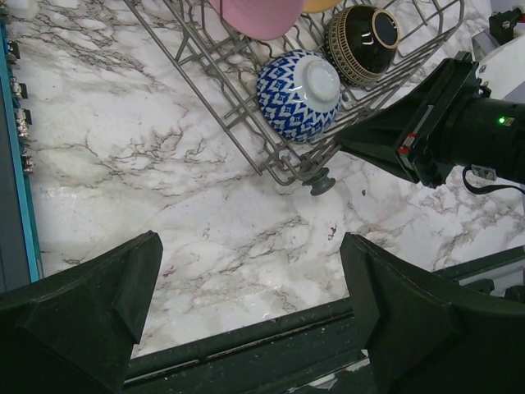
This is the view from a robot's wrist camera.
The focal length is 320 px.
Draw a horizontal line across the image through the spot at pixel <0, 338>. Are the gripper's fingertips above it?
Yes.
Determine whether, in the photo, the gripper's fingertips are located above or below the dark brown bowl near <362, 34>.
Below.
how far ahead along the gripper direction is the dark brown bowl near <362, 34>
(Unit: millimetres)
352
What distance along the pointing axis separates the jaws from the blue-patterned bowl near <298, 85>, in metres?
0.253
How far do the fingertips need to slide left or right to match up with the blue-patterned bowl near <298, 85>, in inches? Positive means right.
1.8
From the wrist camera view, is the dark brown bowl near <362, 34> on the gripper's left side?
No.
